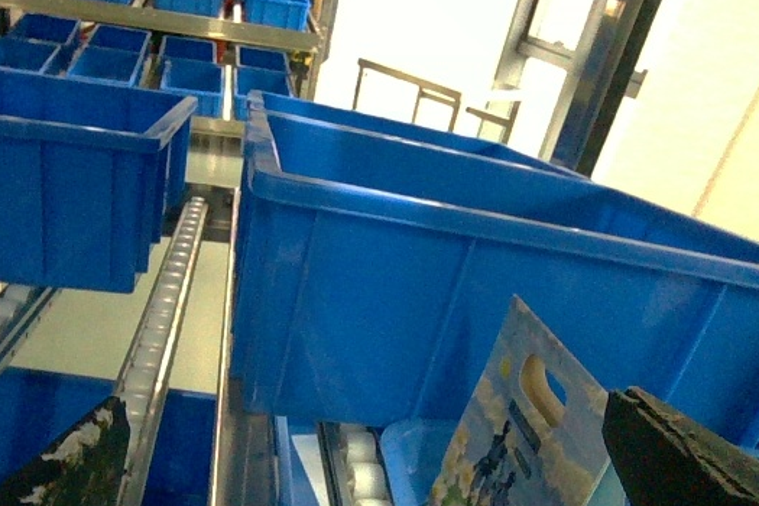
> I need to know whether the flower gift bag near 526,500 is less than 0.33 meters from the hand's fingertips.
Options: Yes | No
Yes
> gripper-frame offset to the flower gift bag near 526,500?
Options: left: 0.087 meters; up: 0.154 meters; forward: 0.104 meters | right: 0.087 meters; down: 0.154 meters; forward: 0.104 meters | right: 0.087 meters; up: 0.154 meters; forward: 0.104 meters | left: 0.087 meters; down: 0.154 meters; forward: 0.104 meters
right: 0.087 meters; down: 0.154 meters; forward: 0.104 meters
